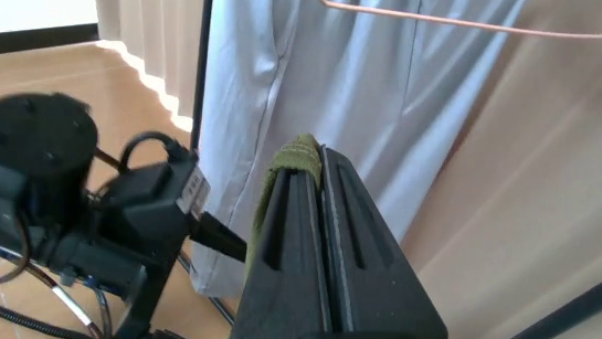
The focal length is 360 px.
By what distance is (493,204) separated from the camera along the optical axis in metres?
0.676

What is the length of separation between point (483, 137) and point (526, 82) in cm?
11.4

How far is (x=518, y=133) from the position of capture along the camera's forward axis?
59.2 centimetres

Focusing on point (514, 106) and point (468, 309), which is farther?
point (468, 309)

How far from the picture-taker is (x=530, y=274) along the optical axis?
27.20 inches

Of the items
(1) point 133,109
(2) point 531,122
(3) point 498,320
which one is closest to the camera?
(2) point 531,122

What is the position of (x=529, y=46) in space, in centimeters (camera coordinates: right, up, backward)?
(33.5, 18.0, -53.0)

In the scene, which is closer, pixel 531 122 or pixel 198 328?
pixel 531 122

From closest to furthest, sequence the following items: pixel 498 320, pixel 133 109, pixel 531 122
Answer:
pixel 531 122
pixel 498 320
pixel 133 109

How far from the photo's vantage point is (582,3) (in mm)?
471

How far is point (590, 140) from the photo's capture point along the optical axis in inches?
21.04

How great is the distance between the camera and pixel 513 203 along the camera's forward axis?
0.650m

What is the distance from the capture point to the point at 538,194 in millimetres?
615

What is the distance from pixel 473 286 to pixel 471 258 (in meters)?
0.078

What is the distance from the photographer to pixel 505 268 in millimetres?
721

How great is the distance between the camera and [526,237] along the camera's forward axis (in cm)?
66.4

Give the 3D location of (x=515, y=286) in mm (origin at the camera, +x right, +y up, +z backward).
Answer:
(433, -237, -723)

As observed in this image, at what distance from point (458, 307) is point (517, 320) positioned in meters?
0.126

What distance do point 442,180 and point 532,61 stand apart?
270mm

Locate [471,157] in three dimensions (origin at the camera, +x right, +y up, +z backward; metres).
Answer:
(0.313, 0.022, -0.664)

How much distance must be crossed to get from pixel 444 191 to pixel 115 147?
3.296 feet

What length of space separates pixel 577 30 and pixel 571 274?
41.7 centimetres
